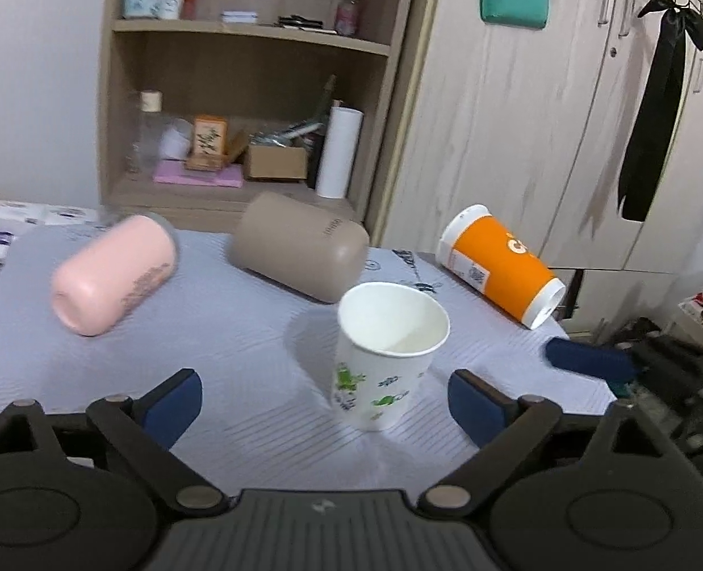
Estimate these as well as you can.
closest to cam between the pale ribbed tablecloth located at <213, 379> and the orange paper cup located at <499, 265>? pale ribbed tablecloth
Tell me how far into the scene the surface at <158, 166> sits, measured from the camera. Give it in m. 0.761
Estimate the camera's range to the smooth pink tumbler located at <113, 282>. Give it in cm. 26.7
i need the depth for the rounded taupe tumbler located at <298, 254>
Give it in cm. 34.7
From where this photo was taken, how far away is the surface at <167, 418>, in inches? 4.5
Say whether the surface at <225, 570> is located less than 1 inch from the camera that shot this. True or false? false
